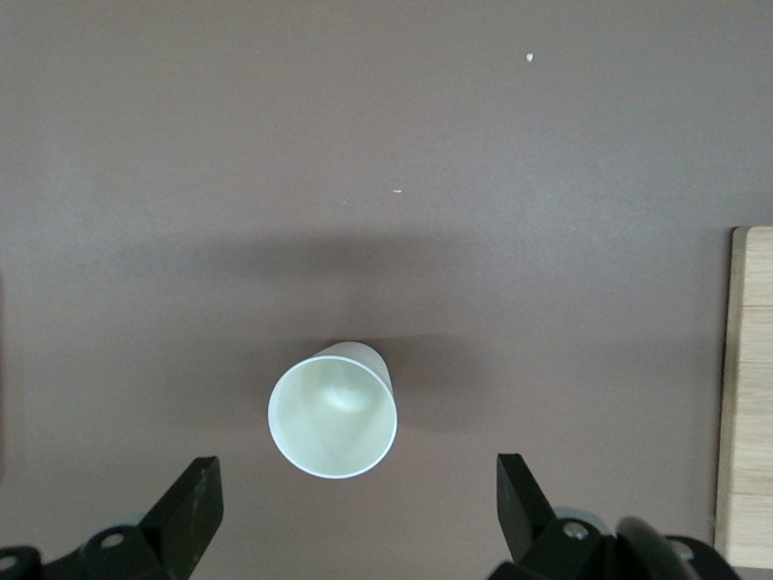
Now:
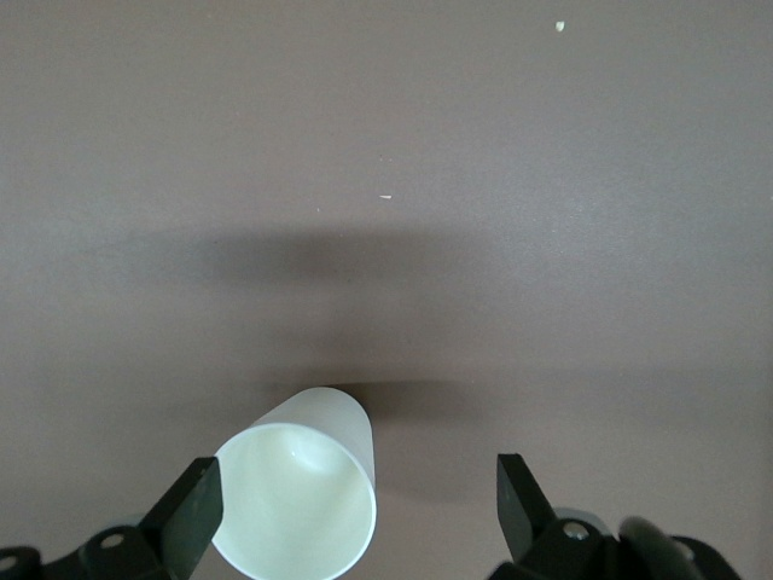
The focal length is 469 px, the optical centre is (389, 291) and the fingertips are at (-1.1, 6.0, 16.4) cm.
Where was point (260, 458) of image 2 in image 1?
[302, 393]
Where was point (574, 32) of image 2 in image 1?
[540, 61]
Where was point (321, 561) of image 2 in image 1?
[353, 462]
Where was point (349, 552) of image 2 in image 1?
[374, 456]
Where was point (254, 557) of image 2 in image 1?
[305, 459]
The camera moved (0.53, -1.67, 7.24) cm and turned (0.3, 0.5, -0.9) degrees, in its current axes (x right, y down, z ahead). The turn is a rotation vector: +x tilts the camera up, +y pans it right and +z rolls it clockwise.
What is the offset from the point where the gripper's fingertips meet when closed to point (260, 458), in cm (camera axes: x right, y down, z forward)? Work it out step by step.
In image 1: (302, 393)
Lens distortion: small
Without the rotation = (302, 393) rotated by (-0.3, -0.5, 0.9) degrees = (296, 394)
Shift in y = 394 - 458 = -64 px
Pixels from centre = 394 - 291 = 103 px
Depth = (focal length · move down - pixels from centre · move ahead) / shift = (469 · (-1.67) - 103 · 7.24) / (-64) = (-783.23 - 745.72) / (-64) = -1528.95 / (-64) = 23.9 cm
Right of the camera = (x - centre x) · depth / focal length = (260 - 389) · 23.9 / 469 = -6.6 cm
Down from the camera = (y - centre y) · depth / focal length = (458 - 291) · 23.9 / 469 = 8.5 cm
From the fingertips = (right, down, depth) - fingertips = (-6.6, 8.5, 23.9) - (-1.1, 6.0, 16.4) = (-5.5, 2.5, 7.5) cm
Would the fingertips close on that exact spot? no
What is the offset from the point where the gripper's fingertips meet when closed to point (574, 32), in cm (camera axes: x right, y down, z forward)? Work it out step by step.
In image 1: (540, 61)
Lens distortion: small
Without the rotation = (540, 61) rotated by (-0.3, -0.5, 0.9) degrees = (539, 67)
Shift in x = 539 - 574 = -35 px
Pixels from centre = 539 - 389 = 150 px
Depth = (focal length · move right - pixels from centre · move ahead) / shift = (469 · 0.53 - 150 · 7.24) / (-35) = (248.57 - 1086) / (-35) = -837.43 / (-35) = 23.9 cm
Right of the camera ≈ 9.6 cm
Down from the camera ≈ -13.4 cm
From the fingertips = (right, down, depth) - fingertips = (9.6, -13.4, 23.9) - (-1.1, 6.0, 16.4) = (10.7, -19.4, 7.5) cm
Would the fingertips close on that exact spot? no
